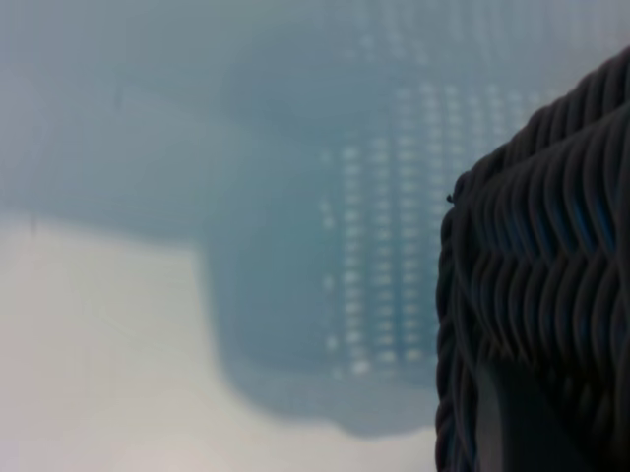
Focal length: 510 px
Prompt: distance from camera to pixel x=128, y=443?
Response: About 10.1 centimeters

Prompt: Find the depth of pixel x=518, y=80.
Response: About 13.1 centimeters

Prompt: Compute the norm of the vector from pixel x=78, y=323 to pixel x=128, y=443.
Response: About 2.6 centimeters

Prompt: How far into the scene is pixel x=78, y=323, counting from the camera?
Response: About 9.7 centimeters

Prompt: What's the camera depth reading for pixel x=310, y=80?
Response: About 11.1 centimeters

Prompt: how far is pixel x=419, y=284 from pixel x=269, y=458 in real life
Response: About 5.2 centimeters

